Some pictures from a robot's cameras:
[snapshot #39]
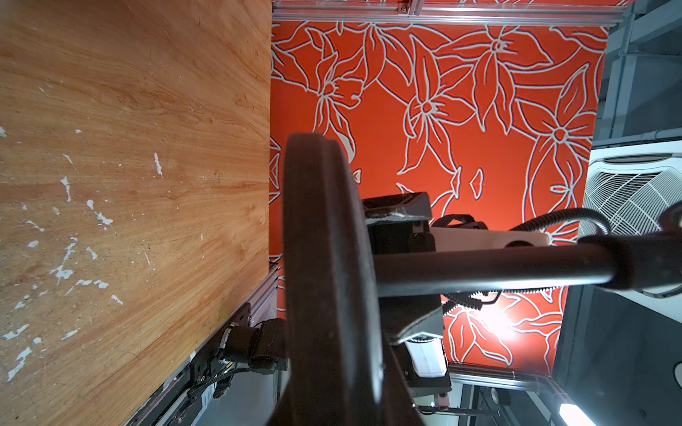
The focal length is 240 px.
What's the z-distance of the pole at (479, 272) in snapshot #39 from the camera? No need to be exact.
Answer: 11 cm
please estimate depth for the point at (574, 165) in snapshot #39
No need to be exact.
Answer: 70 cm
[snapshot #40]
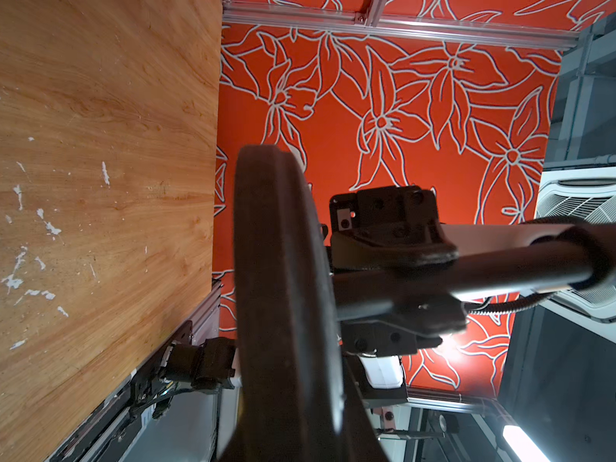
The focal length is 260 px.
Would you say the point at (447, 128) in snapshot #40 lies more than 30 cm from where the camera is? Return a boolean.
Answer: True
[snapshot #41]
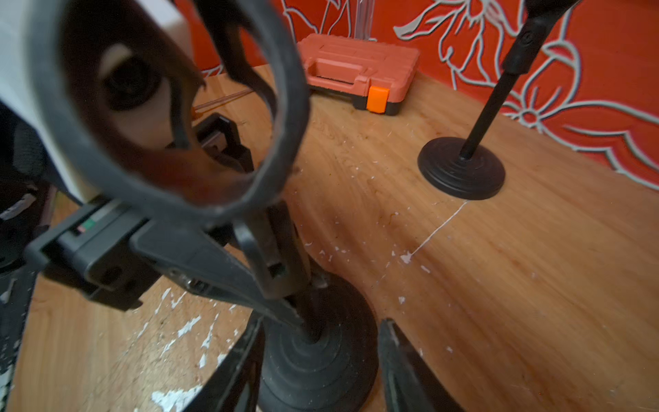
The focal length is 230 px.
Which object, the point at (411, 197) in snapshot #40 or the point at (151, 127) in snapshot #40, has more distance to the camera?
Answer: The point at (151, 127) in snapshot #40
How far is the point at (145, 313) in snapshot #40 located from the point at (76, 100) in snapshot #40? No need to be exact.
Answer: 31 cm
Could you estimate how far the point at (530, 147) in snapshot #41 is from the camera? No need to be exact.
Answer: 38 cm
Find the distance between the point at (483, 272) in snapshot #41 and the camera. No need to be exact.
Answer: 24 cm
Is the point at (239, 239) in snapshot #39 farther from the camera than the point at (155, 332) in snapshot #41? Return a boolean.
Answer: True
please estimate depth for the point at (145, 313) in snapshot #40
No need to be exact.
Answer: 44 cm
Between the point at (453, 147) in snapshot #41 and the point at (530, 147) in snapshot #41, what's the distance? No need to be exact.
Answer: 15 cm
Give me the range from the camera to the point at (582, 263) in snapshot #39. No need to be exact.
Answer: 11 cm
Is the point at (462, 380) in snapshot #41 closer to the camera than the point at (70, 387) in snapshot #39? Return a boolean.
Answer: True
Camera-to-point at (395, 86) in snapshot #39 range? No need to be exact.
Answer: 72 cm
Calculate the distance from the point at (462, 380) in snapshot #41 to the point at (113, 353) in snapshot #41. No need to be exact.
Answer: 29 cm
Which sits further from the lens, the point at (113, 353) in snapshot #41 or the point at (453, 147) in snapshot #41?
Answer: The point at (453, 147) in snapshot #41
